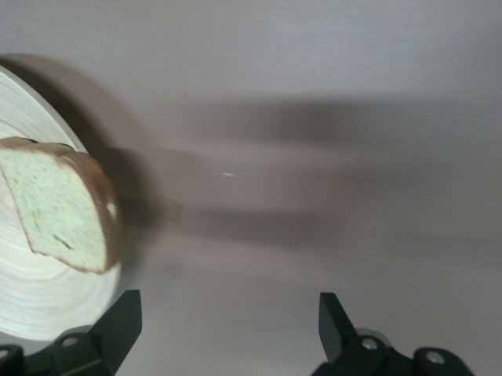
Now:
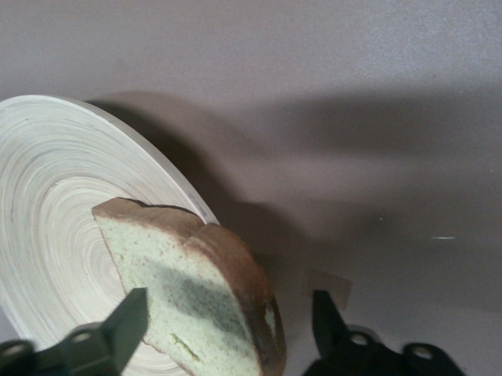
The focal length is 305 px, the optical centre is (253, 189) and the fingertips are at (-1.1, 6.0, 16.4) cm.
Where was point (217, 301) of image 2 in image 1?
[79, 199]
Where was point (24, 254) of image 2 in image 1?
out of view
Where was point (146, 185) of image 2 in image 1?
[38, 127]
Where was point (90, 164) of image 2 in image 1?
out of view
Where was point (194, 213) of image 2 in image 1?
[70, 146]
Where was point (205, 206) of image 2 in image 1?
[80, 143]
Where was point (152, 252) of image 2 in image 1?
[39, 171]
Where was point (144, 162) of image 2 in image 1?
[36, 109]
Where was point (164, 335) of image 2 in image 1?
[48, 238]
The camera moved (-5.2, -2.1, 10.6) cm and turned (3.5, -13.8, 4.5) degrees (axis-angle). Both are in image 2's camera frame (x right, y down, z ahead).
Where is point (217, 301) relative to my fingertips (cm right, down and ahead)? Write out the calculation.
Match in image 1: (79, 199)
Lens distortion: small
Without the rotation = (79, 199) rotated by (-3.5, 13.8, -4.5) degrees = (167, 226)
Disparity in y = 226 − 301 = -75 px
Pixels from centre = 226 − 189 = 37 px
Depth = (focal length × move down − pixels from centre × move ahead) / disparity = (305 × (-2.1) − 37 × 10.6) / (-75) = (-640.5 − 392.2) / (-75) = -1032.7 / (-75) = 13.8 cm
Right of the camera = (x − centre x) × depth / focal length = (217 − 253) × 13.8 / 305 = -1.6 cm
Down from the camera = (y − centre y) × depth / focal length = (301 − 189) × 13.8 / 305 = 5.1 cm
From the fingertips = (right, down, depth) − fingertips = (-1.6, 5.1, 13.8) − (-1.1, 6.0, 16.4) = (-0.5, -0.9, -2.6) cm
Between the fingers? maybe
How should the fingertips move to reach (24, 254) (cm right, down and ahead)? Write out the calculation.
Match in image 1: out of view, so can't triangulate
Depth ≈ 28.3 cm
Right of the camera ≈ -21.5 cm
Down from the camera ≈ 6.1 cm
From the fingertips = (right, down, depth) − fingertips = (-21.5, 6.1, 28.3) − (-1.1, 6.0, 16.4) = (-20.4, 0.1, 11.9) cm
Between the fingers? no
